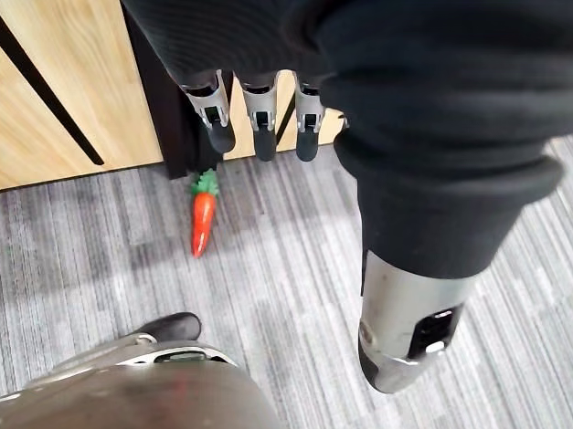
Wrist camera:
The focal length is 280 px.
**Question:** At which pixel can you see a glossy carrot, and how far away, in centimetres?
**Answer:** <204, 220>, 60.7 centimeters

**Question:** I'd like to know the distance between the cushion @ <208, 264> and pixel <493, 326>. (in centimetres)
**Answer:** not found

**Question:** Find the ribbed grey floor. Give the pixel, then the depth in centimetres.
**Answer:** <294, 297>, 62.5 centimeters

